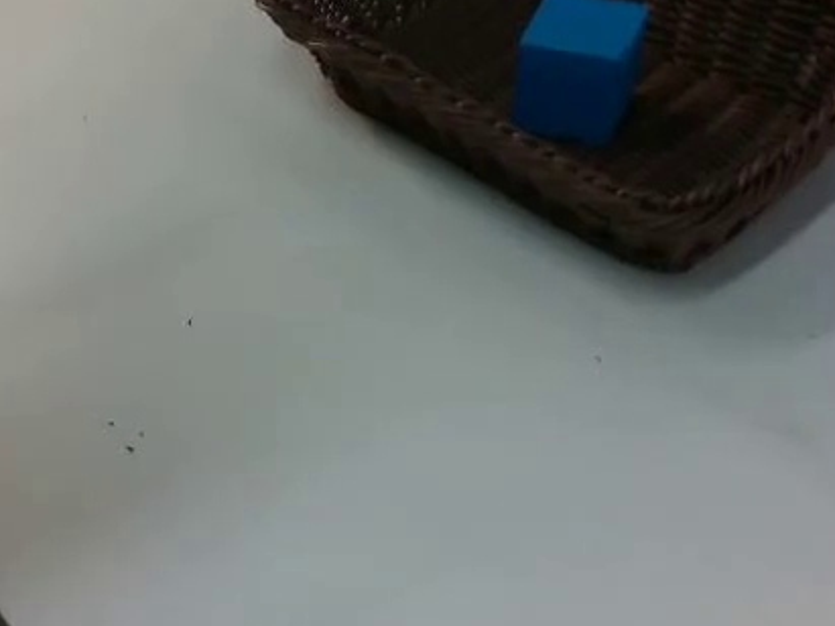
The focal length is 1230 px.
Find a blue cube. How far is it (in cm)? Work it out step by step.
Location: (582, 45)
Edges: (519, 57), (639, 78)
Size in the image = √((639 − 519)² + (78 − 57)²) = 122 px
Actual size ≈ 6.0 cm
Depth = focal length × actual size / size in the image = 1230 × 6.0 / 122 = 60.5 cm
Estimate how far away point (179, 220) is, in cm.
61.9
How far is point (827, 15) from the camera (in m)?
0.59
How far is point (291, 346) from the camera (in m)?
0.56
